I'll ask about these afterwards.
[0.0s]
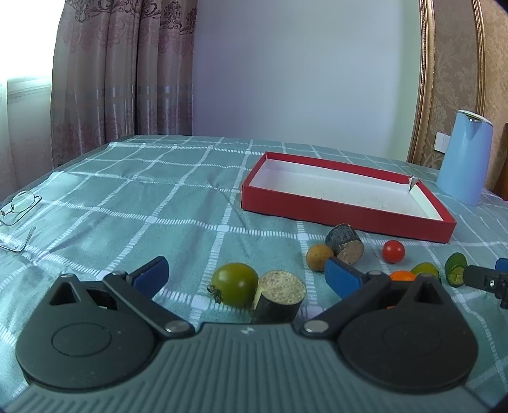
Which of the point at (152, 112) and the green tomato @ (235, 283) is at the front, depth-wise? the green tomato @ (235, 283)
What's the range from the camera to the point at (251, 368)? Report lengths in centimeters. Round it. ~5 cm
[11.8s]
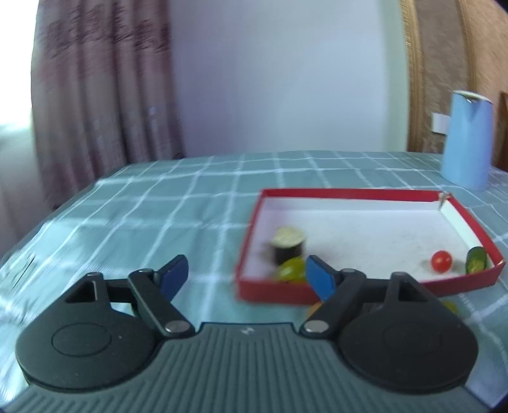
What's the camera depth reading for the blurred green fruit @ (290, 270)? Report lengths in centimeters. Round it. ~20 cm
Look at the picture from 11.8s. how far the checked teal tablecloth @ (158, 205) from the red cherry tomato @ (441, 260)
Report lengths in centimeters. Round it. ~43 cm
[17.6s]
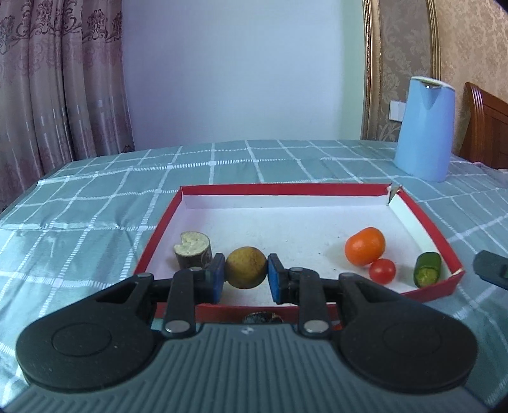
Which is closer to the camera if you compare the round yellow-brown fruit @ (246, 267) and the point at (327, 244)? the round yellow-brown fruit @ (246, 267)
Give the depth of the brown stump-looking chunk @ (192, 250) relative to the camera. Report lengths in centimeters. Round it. ~20 cm
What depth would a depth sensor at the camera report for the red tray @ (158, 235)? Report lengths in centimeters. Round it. ~23 cm
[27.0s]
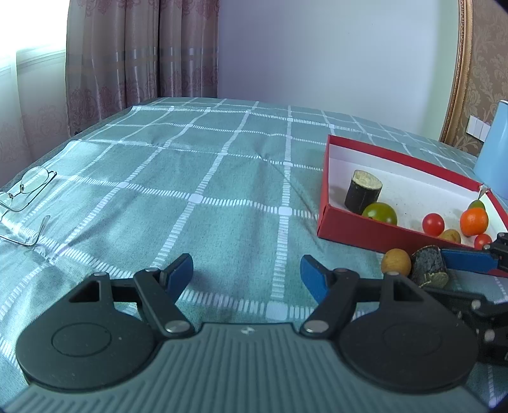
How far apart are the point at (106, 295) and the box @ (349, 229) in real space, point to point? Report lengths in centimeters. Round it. ~17 cm
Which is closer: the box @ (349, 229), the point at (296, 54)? the box @ (349, 229)
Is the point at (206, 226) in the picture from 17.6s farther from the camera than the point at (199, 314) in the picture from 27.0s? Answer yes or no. yes
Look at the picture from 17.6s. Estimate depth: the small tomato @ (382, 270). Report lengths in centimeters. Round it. ~19 cm
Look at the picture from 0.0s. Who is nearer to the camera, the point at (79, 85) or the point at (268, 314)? the point at (268, 314)
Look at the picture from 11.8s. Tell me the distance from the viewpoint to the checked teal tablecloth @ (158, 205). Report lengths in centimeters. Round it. ~40 cm
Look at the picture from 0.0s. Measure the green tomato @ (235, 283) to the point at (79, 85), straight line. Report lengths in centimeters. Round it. ~95 cm
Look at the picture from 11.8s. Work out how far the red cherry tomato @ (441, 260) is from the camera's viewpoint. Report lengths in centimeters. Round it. ~19 cm
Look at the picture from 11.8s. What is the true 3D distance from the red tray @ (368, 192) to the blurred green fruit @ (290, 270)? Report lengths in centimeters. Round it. ~21 cm
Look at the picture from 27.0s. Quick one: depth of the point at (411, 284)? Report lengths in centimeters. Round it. ~8 cm
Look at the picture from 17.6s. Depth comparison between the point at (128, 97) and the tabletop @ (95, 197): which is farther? the point at (128, 97)
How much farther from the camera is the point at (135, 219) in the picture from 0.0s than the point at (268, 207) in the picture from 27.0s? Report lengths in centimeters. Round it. 4 cm
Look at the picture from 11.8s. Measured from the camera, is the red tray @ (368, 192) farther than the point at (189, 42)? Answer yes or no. no
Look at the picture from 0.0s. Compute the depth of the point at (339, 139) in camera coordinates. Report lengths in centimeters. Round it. ~111 cm
